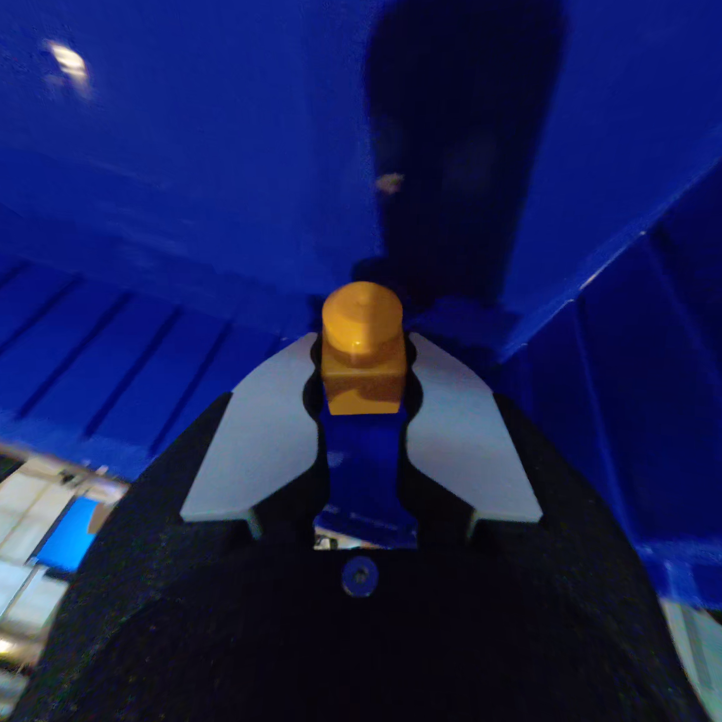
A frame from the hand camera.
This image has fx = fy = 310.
[INFO] estimated depth of the spot at pixel (384,530): 5.9 inches
[INFO] the blue bin located at (193,173) camera range: 4.9 inches
[INFO] the orange block located at (362,354) depth (from camera): 4.0 inches
[INFO] the spot at pixel (7,412)/the spot at pixel (648,149) closer to camera: The spot at pixel (648,149)
